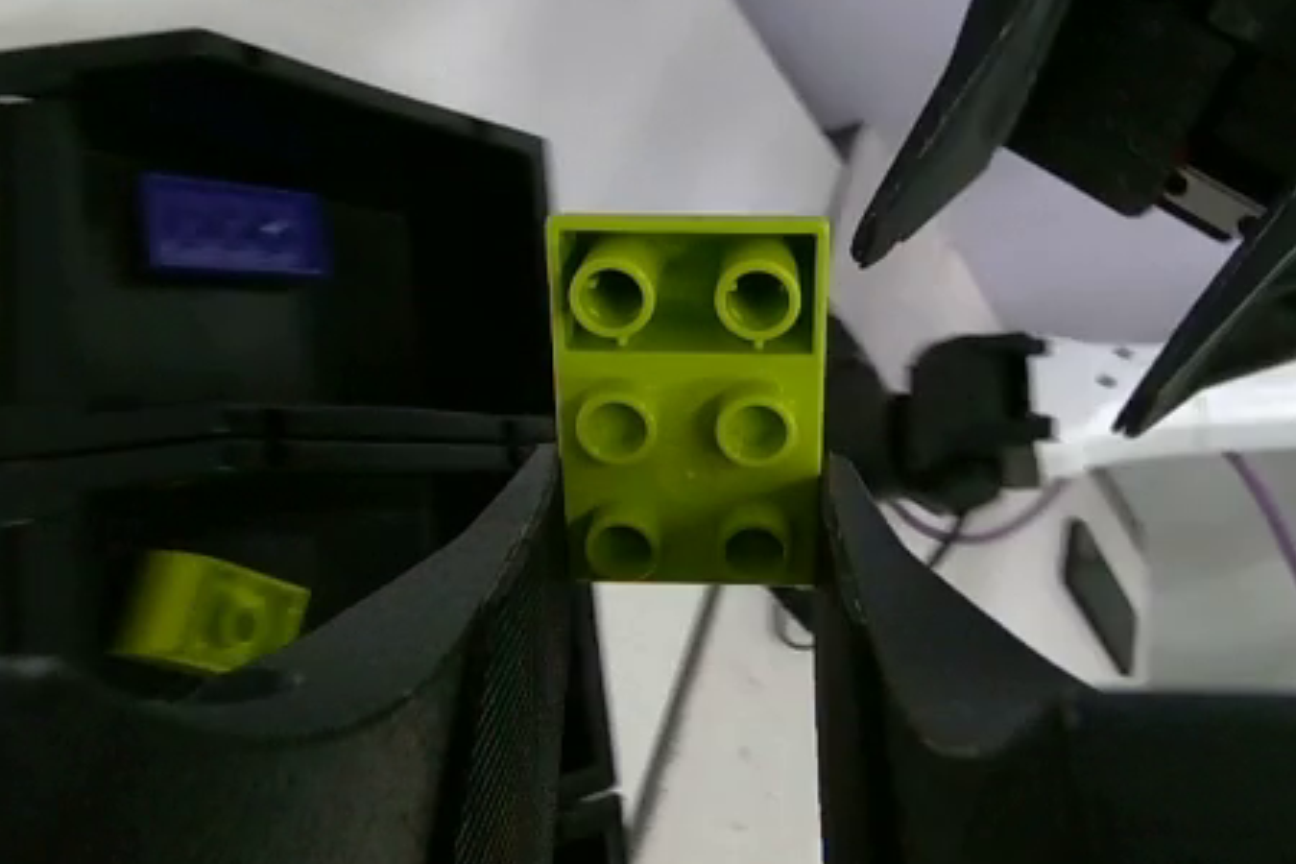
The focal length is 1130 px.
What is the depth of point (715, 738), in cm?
54.7
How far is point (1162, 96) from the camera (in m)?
0.257
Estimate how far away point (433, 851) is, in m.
0.077
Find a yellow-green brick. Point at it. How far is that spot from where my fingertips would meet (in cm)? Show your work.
Where the fingertips would meet: at (700, 472), depth: about 14.9 cm
Yellow-green brick: at (684, 332), depth: about 13.1 cm
Ahead = object depth - fingertip depth = 13.1 - 14.9 = -1.8 cm
Right of the fingertips: about -0.1 cm
Down from the fingertips: about -1.8 cm
Total distance = sqrt(ahead^2 + right^2 + down^2) = sqrt((-1.8)^2 + (-0.1)^2 + (-1.8)^2) = 2.5 cm
